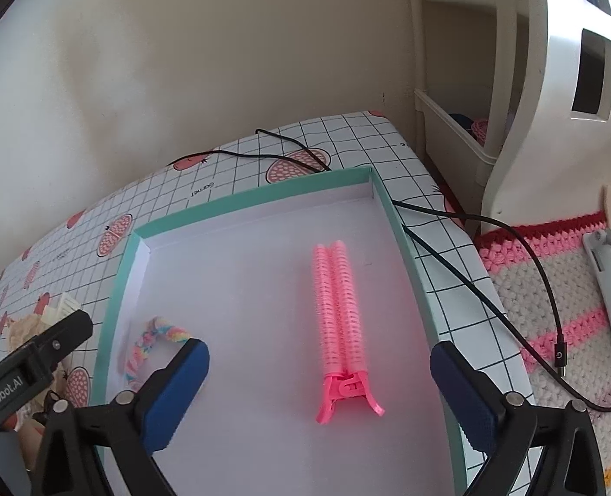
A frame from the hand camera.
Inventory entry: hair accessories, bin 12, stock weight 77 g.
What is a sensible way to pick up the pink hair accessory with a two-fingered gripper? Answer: Grip gently across its narrow width
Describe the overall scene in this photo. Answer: A robot gripper with dark, padded fingers hovers over a shallow white tray with a green rim, which holds a pink hair accessory and a pastel twisted loop. The tray sits on a white surface with a black grid and strawberry pattern, with a black cable running behind it. A plain wall is in the background, with white furniture and a pink and cream crocheted textile on the right.
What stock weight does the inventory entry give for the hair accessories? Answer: The entry gives a stock weight of 77 g.
How far back from the lens is the pink hair clip at pixel [338, 322] in meters? Digits only. Answer: 0.136
Distance of the point at [221, 279] from camera < 0.1 m? (Y/N) Answer: N
Camera-wise, the point at [125, 74] or the tray at pixel [251, 198], which is closer? Answer: tray at pixel [251, 198]
What's the camera depth reading for the point at [375, 355] in meters? Digits only. Answer: 0.139
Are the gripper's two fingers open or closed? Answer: Open
